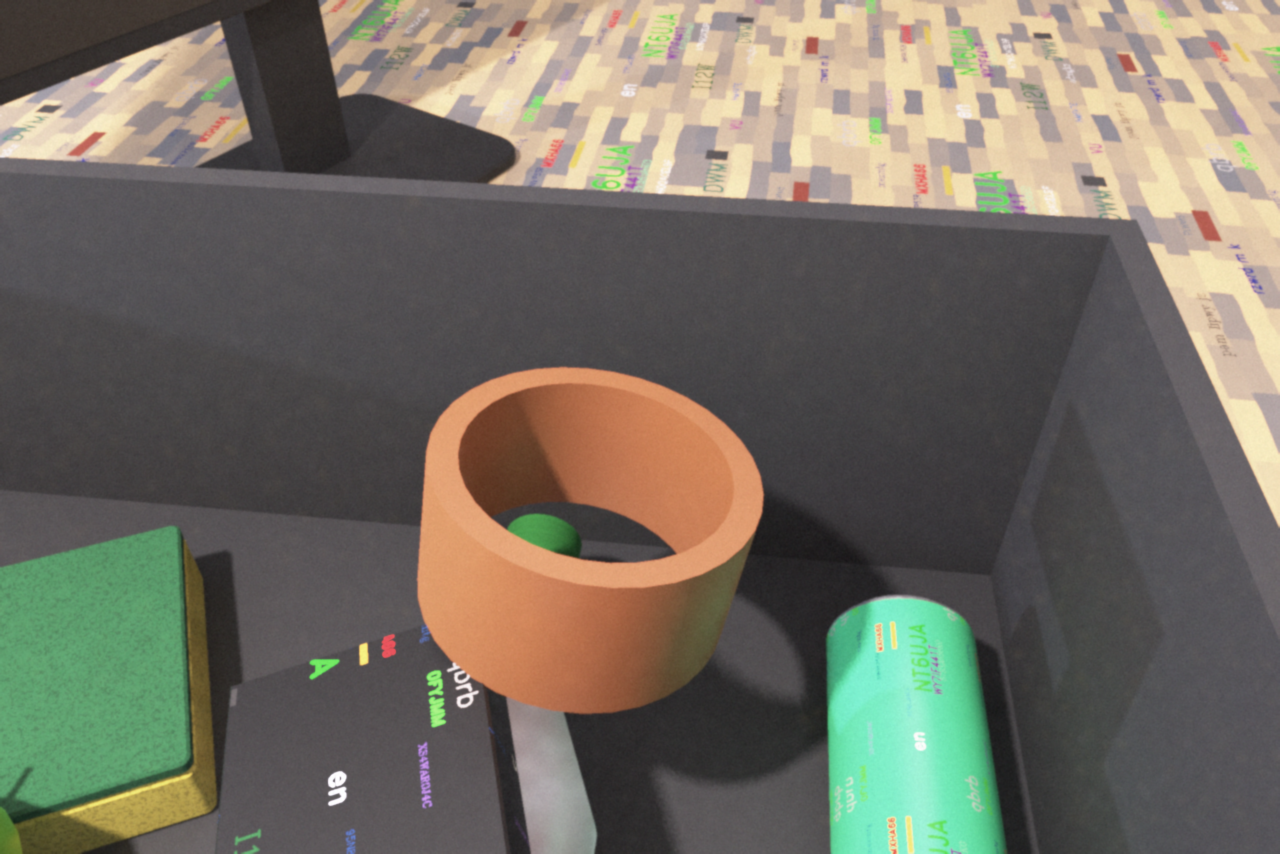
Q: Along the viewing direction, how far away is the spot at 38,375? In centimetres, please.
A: 42.2 centimeters.
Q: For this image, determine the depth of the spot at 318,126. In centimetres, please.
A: 66.8 centimeters.
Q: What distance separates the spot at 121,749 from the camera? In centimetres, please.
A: 33.9 centimeters.
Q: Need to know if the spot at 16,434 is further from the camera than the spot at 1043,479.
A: Yes.
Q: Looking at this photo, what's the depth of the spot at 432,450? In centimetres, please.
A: 27.2 centimeters.
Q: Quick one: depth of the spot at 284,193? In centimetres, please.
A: 34.9 centimeters.
